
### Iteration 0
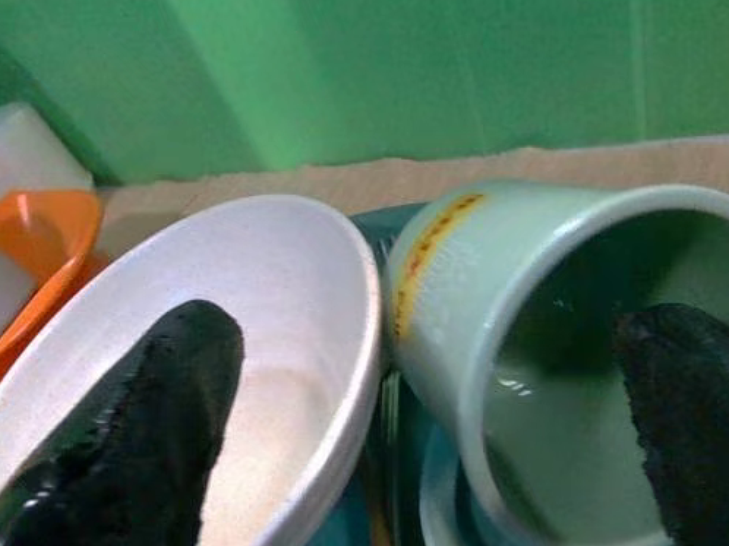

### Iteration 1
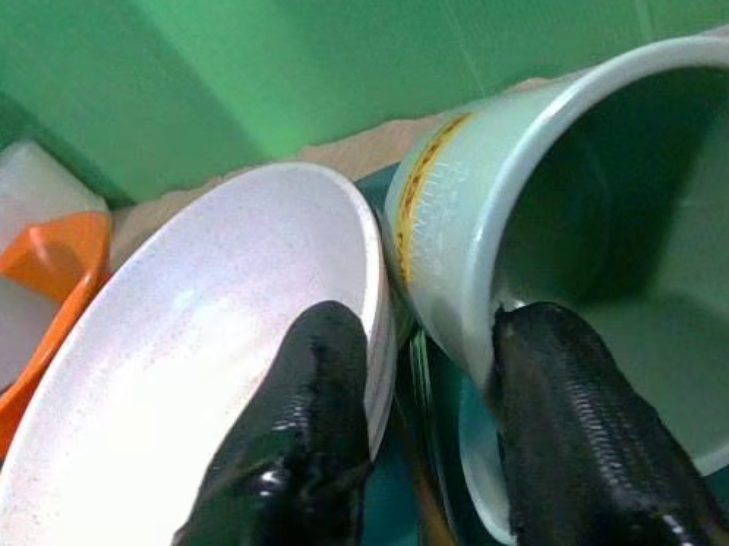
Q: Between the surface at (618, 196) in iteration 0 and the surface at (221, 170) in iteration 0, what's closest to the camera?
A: The surface at (618, 196) in iteration 0.
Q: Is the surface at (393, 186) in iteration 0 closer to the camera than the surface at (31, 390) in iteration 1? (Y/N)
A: N.
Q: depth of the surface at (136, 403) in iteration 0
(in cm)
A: About 7 cm.
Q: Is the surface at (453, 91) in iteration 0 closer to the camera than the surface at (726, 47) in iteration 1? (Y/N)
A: N.
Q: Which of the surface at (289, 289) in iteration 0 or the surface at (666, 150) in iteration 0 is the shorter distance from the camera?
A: The surface at (289, 289) in iteration 0.
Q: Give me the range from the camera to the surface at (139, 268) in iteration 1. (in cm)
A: About 23 cm.
